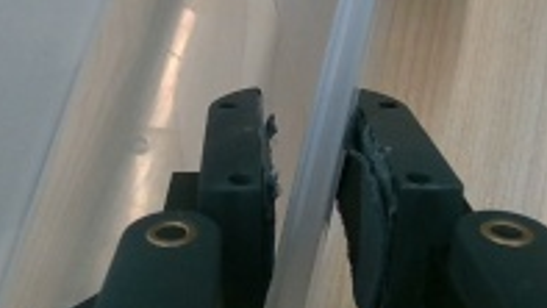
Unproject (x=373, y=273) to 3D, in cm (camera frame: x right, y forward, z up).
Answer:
(1.4, 8.5, -1.7)

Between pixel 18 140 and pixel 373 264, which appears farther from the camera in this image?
pixel 18 140

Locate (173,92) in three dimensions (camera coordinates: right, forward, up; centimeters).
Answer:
(-3.3, 19.8, 2.0)

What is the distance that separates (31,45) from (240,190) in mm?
158

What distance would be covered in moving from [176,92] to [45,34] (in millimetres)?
55

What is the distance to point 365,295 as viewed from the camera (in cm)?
8.8

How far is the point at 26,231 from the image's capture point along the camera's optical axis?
191 mm

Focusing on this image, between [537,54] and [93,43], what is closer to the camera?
[537,54]

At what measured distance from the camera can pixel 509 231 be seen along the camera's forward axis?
77mm

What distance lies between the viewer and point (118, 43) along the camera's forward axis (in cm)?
20.6

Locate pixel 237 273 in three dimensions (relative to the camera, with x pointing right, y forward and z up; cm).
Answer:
(-0.5, 8.4, -1.7)

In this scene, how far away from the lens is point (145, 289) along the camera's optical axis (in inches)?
2.58

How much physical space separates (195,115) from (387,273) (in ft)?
0.403

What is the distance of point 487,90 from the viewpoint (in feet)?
0.602

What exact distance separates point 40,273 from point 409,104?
0.413 ft

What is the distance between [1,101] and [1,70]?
1.2cm

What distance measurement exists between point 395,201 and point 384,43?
0.121 meters

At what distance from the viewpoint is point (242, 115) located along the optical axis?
10.6 cm

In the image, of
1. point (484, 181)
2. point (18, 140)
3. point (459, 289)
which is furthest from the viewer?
point (18, 140)

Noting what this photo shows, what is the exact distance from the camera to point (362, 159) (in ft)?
0.307

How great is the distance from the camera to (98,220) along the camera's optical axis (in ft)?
0.619

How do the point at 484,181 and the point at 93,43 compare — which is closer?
the point at 484,181

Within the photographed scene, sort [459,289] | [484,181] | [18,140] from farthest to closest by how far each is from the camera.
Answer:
[18,140], [484,181], [459,289]
